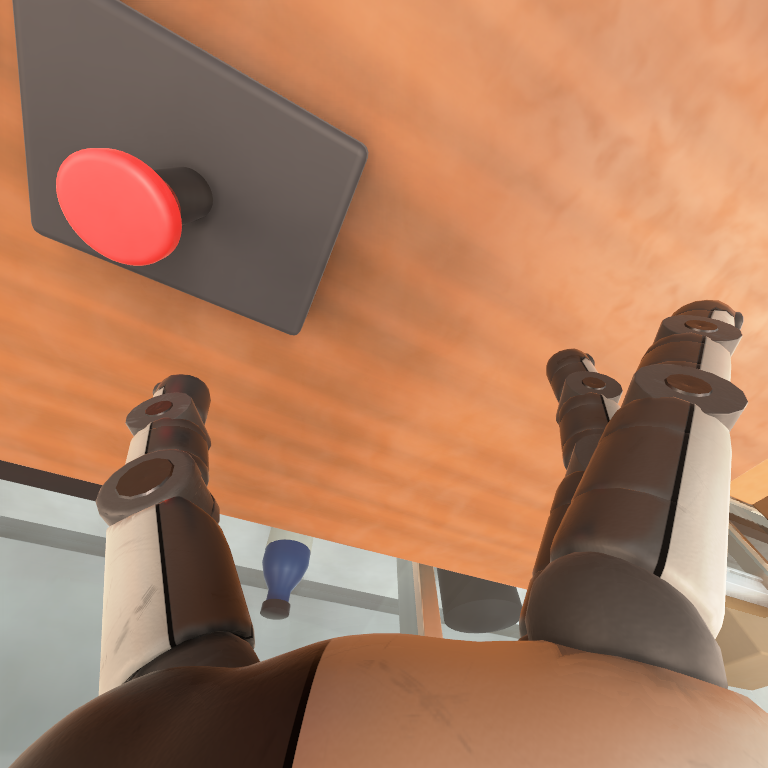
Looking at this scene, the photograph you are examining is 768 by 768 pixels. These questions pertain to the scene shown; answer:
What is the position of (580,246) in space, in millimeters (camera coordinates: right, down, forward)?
(150, -105, 261)

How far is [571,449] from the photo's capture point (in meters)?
0.09

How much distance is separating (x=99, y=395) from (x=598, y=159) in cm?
46.2

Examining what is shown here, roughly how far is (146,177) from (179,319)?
17.6cm

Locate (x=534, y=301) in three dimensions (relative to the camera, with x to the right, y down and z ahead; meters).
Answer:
(0.125, -0.069, 0.286)

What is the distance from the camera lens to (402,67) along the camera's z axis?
20.2 cm

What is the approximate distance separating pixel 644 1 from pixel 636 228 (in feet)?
0.41

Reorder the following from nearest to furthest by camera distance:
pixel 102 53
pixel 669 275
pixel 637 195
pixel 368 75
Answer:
pixel 102 53 → pixel 368 75 → pixel 637 195 → pixel 669 275

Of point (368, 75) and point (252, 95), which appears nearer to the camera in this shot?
point (252, 95)

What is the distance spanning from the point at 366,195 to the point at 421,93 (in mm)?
65

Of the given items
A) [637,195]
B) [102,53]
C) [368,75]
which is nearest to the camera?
[102,53]

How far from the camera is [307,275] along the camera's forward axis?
0.23m

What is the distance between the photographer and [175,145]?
18.5 cm

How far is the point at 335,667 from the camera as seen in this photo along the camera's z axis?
0.03 meters

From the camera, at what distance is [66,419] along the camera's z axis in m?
0.35

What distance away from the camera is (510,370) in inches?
12.79

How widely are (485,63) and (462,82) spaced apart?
0.01 meters

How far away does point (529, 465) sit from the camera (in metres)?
0.40

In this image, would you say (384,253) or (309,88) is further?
(384,253)

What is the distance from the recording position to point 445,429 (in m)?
0.37

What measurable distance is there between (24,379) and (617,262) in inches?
20.88

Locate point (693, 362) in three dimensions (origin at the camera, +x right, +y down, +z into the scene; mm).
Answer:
(67, -5, 74)

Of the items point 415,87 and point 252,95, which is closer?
point 252,95
